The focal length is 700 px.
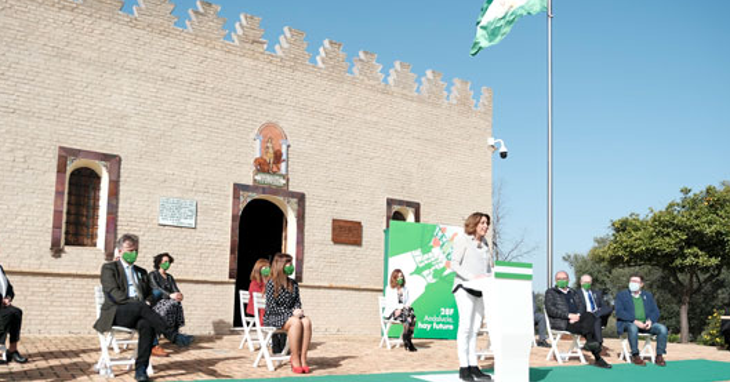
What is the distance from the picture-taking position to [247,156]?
14017mm

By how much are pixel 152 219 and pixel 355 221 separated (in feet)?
14.9

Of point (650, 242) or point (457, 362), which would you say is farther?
point (650, 242)

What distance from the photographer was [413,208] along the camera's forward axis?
53.9 ft

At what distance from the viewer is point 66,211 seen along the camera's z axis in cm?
1220

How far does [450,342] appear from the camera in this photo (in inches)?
570

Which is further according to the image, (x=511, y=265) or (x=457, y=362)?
(x=457, y=362)

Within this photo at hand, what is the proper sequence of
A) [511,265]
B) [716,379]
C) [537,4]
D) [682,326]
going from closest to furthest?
[511,265], [716,379], [537,4], [682,326]

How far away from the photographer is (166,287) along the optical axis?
33.6ft

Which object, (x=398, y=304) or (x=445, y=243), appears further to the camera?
(x=445, y=243)

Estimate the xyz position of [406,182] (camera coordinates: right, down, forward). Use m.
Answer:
(0.97, -0.19, 16.40)

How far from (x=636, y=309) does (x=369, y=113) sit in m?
7.46

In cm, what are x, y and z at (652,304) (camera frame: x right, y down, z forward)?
(451, 178, 1109)

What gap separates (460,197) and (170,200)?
24.2ft

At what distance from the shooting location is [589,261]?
44.0m

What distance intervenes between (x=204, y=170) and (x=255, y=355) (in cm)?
459

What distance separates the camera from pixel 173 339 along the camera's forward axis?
10.3 meters

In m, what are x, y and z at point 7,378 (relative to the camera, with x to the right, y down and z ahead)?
(-3.50, 1.84, 6.87)

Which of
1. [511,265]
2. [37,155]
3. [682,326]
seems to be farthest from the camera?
[682,326]

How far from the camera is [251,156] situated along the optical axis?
46.1 ft

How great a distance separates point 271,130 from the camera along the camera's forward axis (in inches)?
566

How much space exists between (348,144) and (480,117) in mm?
4297

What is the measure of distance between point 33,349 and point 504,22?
11134mm
